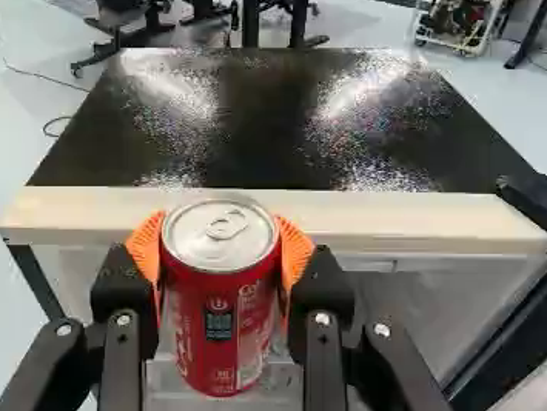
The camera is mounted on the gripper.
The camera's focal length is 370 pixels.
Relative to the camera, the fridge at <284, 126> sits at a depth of 0.398 m.
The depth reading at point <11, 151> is 1.583 m.
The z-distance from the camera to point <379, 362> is 0.124 m.
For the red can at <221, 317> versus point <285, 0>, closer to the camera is the red can at <221, 317>.
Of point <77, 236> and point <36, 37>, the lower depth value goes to point <77, 236>.
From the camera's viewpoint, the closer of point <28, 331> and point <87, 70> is point <28, 331>.
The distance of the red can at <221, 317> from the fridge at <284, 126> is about 0.261 m.
